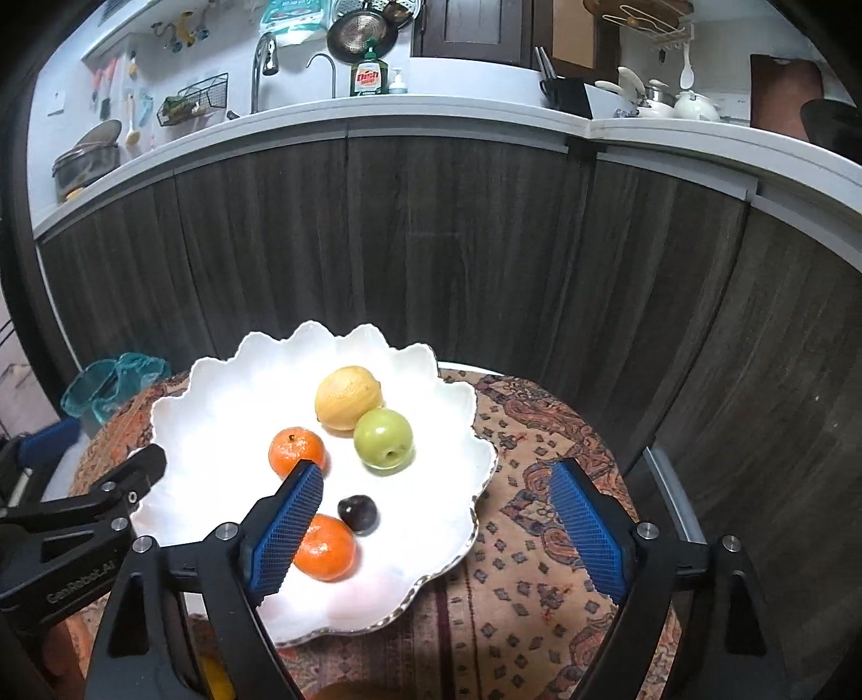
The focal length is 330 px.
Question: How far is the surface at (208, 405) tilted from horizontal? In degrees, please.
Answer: about 51 deg

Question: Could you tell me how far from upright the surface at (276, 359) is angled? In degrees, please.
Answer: about 37 deg

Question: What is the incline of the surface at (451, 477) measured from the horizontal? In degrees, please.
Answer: about 53 deg

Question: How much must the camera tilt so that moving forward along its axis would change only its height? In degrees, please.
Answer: about 55 deg

